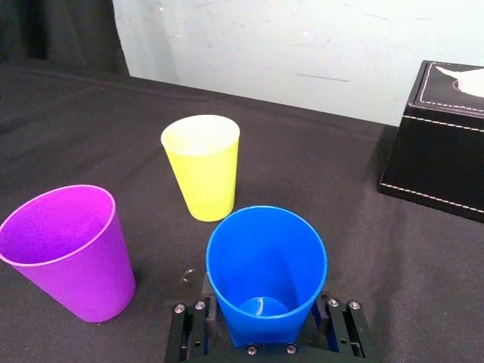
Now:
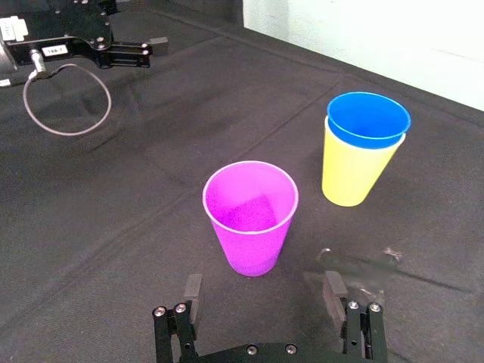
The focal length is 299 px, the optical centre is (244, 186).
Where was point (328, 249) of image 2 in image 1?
[192, 270]
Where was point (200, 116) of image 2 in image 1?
[63, 161]
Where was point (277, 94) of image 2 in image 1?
[149, 128]
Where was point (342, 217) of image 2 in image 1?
[209, 233]
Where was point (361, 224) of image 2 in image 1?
hidden
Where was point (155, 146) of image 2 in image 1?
[2, 200]
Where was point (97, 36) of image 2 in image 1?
out of view
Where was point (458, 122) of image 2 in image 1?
[318, 127]
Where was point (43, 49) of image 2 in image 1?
out of view
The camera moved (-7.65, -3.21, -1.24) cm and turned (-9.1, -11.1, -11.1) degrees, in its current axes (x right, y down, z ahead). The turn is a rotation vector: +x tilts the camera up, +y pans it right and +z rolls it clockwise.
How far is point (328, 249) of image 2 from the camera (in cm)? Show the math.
In image 1: (192, 270)
Lens distortion: small
Corrected for the turn = (192, 270) rotated by (9.1, 11.1, 11.1) degrees = (241, 214)
Parallax in x = 241 - 328 = -87 px
Pixels from centre = 241 - 244 = -3 px
Depth = (focal length · move right - pixels from centre · move ahead) / parallax = (299 · (-7.65) - (-3) · (-1.24)) / (-87) = (-2287.35 - 3.72) / (-87) = -2291.07 / (-87) = 26.3 cm
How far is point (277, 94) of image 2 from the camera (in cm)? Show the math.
In image 1: (149, 128)
Lens distortion: small
Corrected for the turn = (149, 128) rotated by (9.1, 11.1, 11.1) degrees = (224, 68)
Parallax in x = 224 - 277 = -53 px
Pixels from centre = 224 - 244 = -20 px
Depth = (focal length · move right - pixels from centre · move ahead) / parallax = (299 · (-7.65) - (-20) · (-1.24)) / (-53) = (-2287.35 - 24.8) / (-53) = -2312.15 / (-53) = 43.6 cm
